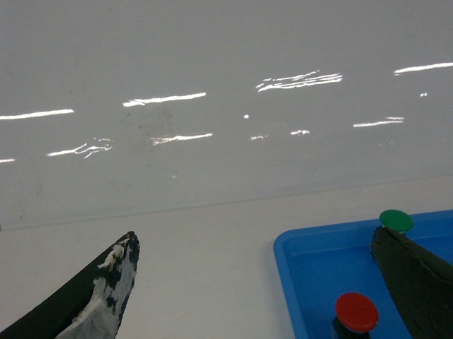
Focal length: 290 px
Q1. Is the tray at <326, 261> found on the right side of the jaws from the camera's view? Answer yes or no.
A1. yes

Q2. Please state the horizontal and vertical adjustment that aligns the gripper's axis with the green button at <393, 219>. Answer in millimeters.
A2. 199 mm right, 164 mm down

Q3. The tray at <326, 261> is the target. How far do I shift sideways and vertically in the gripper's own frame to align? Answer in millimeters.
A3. 125 mm right, 242 mm down

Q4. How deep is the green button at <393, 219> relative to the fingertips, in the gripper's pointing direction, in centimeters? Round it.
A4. 21 cm

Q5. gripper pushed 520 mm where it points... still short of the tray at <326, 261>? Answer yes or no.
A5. no

